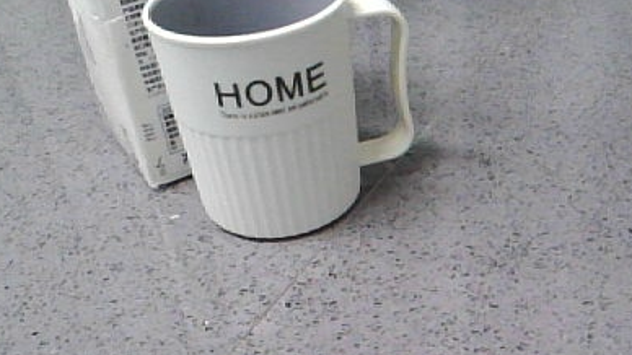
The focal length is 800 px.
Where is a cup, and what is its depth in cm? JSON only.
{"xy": [250, 38], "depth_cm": 28.1}
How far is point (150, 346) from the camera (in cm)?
30.9
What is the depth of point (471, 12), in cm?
54.0
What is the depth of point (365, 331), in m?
0.307
